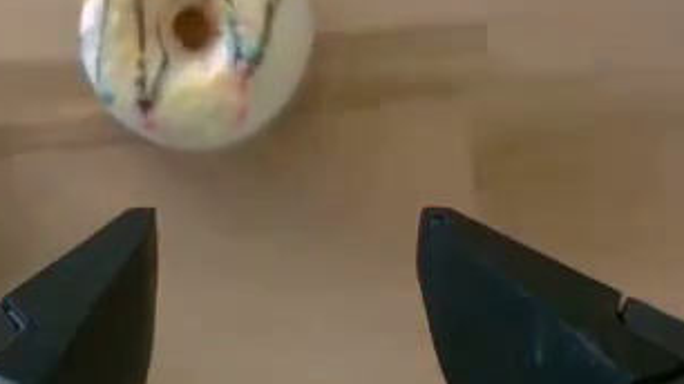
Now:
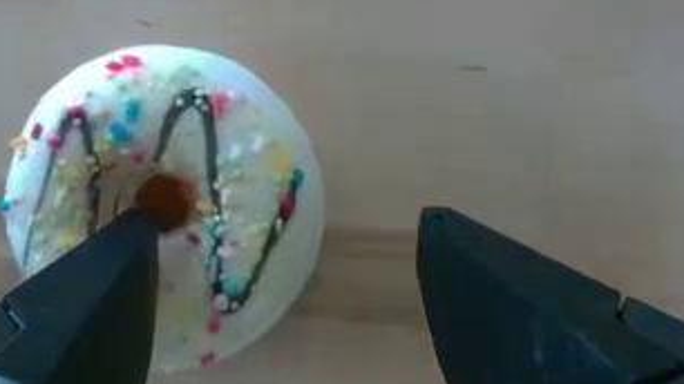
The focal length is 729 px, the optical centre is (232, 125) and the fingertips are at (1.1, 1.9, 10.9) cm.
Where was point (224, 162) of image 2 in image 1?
out of view
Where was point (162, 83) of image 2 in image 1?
out of view
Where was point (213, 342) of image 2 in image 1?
[244, 99]
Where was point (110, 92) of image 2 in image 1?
out of view
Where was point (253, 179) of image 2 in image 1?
out of view
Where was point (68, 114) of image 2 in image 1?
out of view
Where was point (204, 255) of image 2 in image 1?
[226, 40]
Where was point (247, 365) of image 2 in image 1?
[268, 153]
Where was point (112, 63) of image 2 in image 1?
out of view
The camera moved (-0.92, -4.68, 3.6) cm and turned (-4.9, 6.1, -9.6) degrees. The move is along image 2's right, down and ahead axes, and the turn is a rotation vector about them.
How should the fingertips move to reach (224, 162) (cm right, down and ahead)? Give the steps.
Same point in image 1: out of view, so can't triangulate
Estimated depth ≈ 11.3 cm
Right of the camera = (x − centre x) × depth ÷ focal length = (224 − 232) × 11.3 ÷ 729 = -0.1 cm
Down from the camera = (y − centre y) × depth ÷ focal length = (162 − 125) × 11.3 ÷ 729 = 0.6 cm
Offset = (right, down, depth) − fingertips = (-0.1, 0.6, 11.3) − (1.1, 1.9, 10.9) = (-1.2, -1.3, 0.4) cm
Would closing now pinch that exact spot? maybe
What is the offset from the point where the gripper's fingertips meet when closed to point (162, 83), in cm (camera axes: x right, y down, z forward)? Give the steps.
Same point in image 1: out of view, so can't triangulate
Estimated depth ≈ 11.2 cm
Right of the camera = (x − centre x) × depth ÷ focal length = (162 − 232) × 11.2 ÷ 729 = -1.1 cm
Down from the camera = (y − centre y) × depth ÷ focal length = (83 − 125) × 11.2 ÷ 729 = -0.6 cm
Offset = (right, down, depth) − fingertips = (-1.1, -0.6, 11.2) − (1.1, 1.9, 10.9) = (-2.2, -2.5, 0.3) cm
Would closing now pinch that exact spot? no
